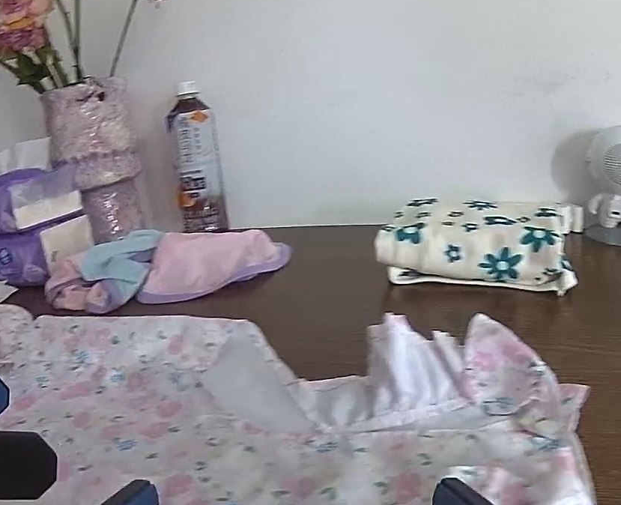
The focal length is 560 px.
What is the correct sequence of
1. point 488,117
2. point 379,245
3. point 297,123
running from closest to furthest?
point 379,245 < point 488,117 < point 297,123

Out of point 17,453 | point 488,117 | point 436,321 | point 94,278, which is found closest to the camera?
point 17,453

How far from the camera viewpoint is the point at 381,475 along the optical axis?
0.241m

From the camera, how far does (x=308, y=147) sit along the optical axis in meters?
0.736

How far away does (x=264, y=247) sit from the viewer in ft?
2.000

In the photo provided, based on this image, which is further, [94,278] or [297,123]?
[297,123]

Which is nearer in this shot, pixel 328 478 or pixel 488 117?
pixel 328 478

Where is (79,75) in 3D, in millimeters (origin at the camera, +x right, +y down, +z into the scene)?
(-302, -247, 679)

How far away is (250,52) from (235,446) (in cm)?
57.4

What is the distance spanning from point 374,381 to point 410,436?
48 millimetres

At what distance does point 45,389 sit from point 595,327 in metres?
0.406

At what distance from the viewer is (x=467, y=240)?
0.470 meters

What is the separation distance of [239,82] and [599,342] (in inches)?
22.14

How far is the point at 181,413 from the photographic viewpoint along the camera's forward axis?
0.320 metres

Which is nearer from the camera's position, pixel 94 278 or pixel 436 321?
pixel 436 321

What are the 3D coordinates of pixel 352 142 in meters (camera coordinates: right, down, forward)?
(0.054, -0.143, 0.717)

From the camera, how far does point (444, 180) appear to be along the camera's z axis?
27.38 inches

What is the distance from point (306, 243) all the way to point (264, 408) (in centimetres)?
35.6

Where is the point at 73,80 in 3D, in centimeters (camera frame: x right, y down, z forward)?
(-32.7, -25.4, 71.8)

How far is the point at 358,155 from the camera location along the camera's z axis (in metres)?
0.719

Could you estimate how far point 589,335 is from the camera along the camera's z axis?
1.214ft

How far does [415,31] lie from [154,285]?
431mm

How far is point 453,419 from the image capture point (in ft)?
0.926
